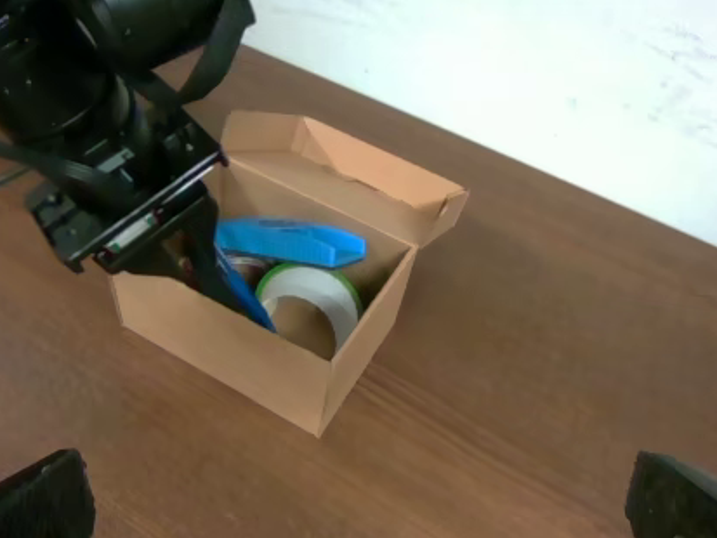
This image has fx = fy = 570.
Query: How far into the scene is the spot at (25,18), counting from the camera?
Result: 8.5 in.
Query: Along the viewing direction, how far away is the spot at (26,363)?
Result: 17.3 in.
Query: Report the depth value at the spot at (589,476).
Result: 17.3 in.
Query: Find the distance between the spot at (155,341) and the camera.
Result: 18.2 in.
